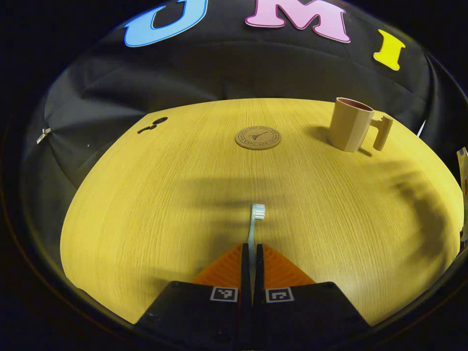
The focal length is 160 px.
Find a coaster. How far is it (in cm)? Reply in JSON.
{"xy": [258, 137], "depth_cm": 30.5}
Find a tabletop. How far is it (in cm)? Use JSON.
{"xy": [162, 195], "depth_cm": 20.3}
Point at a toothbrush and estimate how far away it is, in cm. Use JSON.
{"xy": [255, 211], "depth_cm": 17.8}
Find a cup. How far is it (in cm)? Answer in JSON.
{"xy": [351, 131], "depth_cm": 22.9}
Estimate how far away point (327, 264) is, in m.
0.131
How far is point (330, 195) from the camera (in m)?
0.199
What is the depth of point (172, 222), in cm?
17.3
